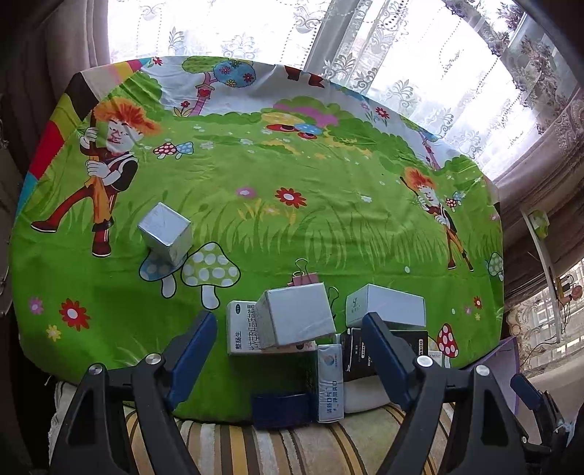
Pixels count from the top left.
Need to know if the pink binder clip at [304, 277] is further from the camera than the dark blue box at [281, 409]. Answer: Yes
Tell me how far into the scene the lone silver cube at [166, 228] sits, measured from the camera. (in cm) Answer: 17.7 centimetres
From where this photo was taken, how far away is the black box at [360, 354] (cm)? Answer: 16.9 centimetres
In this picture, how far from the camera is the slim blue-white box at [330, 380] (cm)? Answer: 16.4 centimetres
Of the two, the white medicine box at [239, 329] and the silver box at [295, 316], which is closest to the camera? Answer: The silver box
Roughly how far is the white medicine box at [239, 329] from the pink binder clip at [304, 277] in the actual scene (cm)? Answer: 8.6 centimetres
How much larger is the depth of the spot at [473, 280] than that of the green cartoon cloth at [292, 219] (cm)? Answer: 6.4 centimetres
